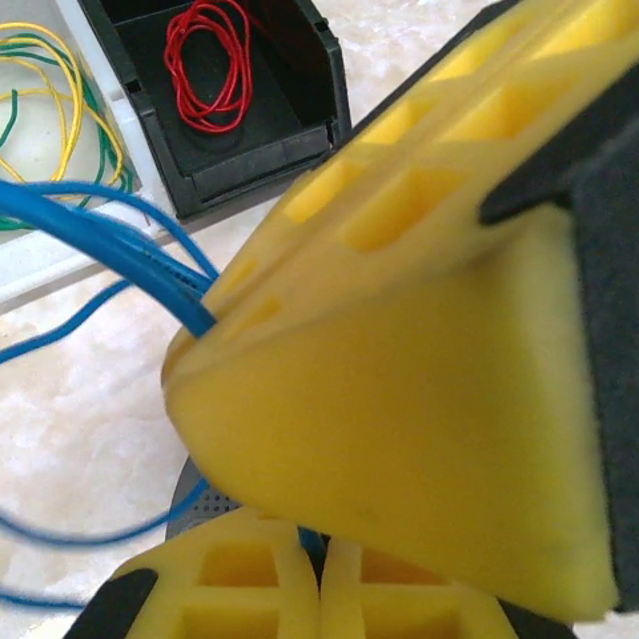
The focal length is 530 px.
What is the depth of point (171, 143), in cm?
34.5
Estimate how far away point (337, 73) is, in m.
0.303
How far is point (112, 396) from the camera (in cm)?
30.7
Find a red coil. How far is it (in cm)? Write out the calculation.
Pixel: (226, 100)
Edges: (168, 68), (251, 65)
Span in pixels = √((251 - 168)² + (68 - 65)²) = 83 px
Actual span ≈ 5.6 cm
Depth = focal length · actual span / span in pixels = 530 · 5.6 / 83 = 35.8 cm
